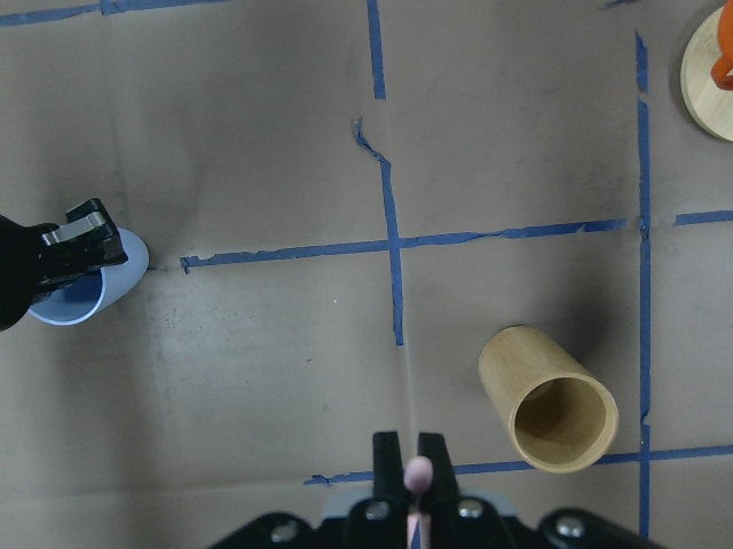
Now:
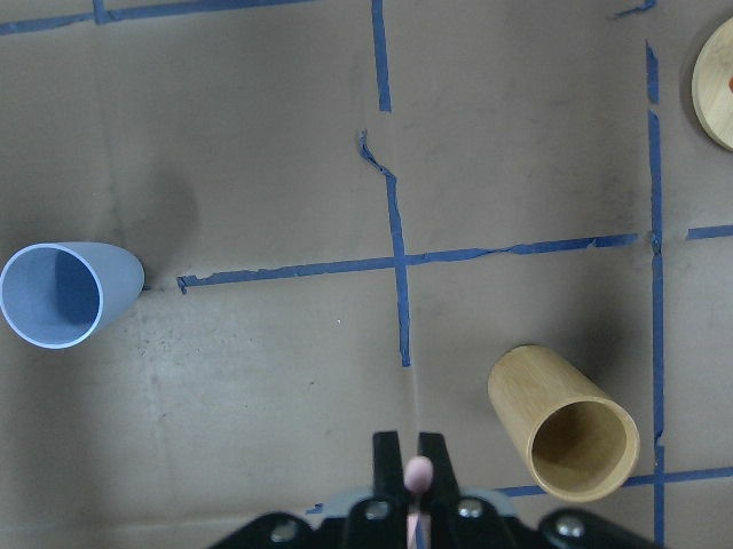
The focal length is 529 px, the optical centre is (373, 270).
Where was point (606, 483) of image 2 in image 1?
[586, 455]
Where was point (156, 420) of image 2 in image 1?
[161, 394]
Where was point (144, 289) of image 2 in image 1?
[149, 269]
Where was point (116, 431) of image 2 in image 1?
[123, 404]
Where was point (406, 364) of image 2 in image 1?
[399, 343]
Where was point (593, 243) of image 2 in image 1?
[582, 227]
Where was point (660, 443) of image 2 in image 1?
[646, 422]
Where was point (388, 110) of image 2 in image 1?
[383, 97]
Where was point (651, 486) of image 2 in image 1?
[637, 464]
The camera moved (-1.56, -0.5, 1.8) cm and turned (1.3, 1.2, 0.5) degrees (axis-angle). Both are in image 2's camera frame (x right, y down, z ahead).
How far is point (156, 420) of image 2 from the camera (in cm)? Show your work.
Match in image 1: (161, 394)
Lens distortion: small
With the camera's turn undone = (161, 394) rotated by (-1.3, -1.2, -0.5) degrees = (148, 410)
Disparity in y = 410 - 420 = -10 px
Pixels from centre = 410 - 270 = 140 px
Depth = (focal length · move down - pixels from centre · move ahead) / disparity = (529 · (-0.5) - 140 · 1.8) / (-10) = (-264.5 - 252) / (-10) = -516.5 / (-10) = 51.6 cm
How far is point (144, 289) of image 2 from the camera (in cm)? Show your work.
Match in image 1: (149, 269)
Lens distortion: small
With the camera's turn undone = (149, 269) rotated by (-1.3, -1.2, -0.5) degrees = (136, 283)
Disparity in x = 136 - 144 = -8 px, too small to triangulate
Depth ≈ 49.6 cm
